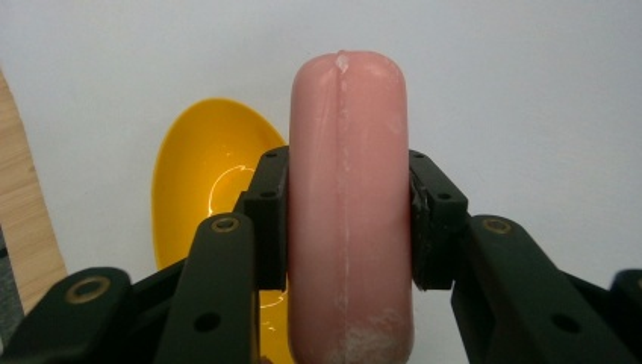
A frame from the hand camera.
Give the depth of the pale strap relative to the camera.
I don't see any pale strap in this image.
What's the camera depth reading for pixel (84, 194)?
Pixel (84, 194) has a depth from the camera of 20.3 centimetres.
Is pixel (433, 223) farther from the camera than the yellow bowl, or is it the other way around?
Ranking pixel (433, 223) and the yellow bowl by depth, the farther comes out as the yellow bowl.
